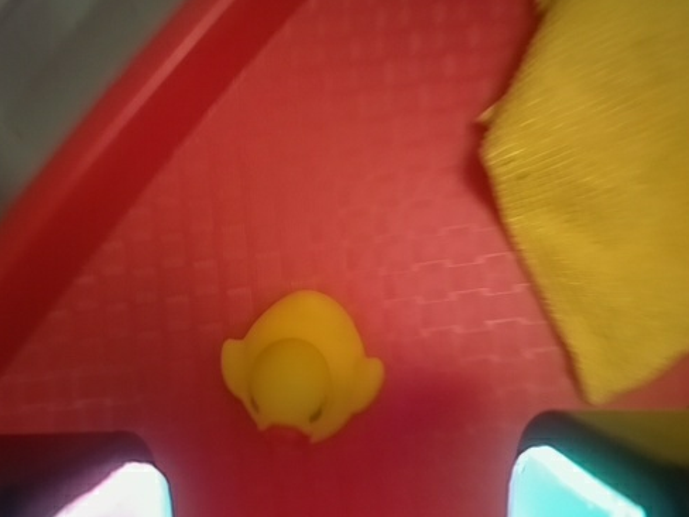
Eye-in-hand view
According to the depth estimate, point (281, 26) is 13 cm from the camera.
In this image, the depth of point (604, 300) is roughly 12 cm.
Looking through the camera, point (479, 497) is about 11 cm away.
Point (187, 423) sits 12 cm from the camera.
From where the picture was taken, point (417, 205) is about 13 cm away.
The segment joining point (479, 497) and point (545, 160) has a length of 9 cm.
